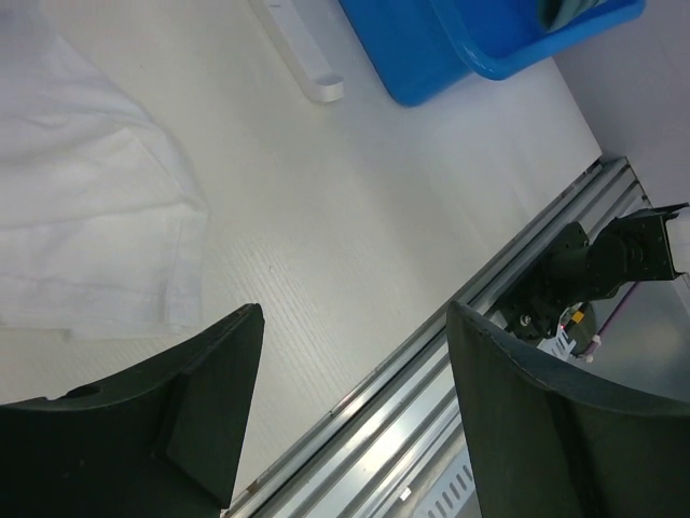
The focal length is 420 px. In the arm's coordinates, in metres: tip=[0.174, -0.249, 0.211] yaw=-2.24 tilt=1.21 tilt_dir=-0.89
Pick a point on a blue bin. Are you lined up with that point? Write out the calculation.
Blue bin: pixel (423, 43)
Where the gripper would land, going straight down: (224, 347)
Gap right in the image ~ 0.131 m
Gap up in the image ~ 0.263 m
Image right, in the arm's axes = (cos(yaw), sin(yaw)) = (cos(-2.24), sin(-2.24)) = (-0.620, -0.784)
Image up, in the arm's axes = (-sin(yaw), cos(yaw)) = (0.784, -0.620)
Move = gap right * image right + gap up * image up = 0.131 * (-0.620, -0.784) + 0.263 * (0.784, -0.620) = (0.125, -0.266) m
New position = tip + move = (0.174, -0.249) + (0.125, -0.266) = (0.299, -0.515) m
Distance to move = sqrt(0.125**2 + (-0.266)**2) = 0.294 m
Lined up (within 0.02 m)? 0.294 >= 0.02, so no
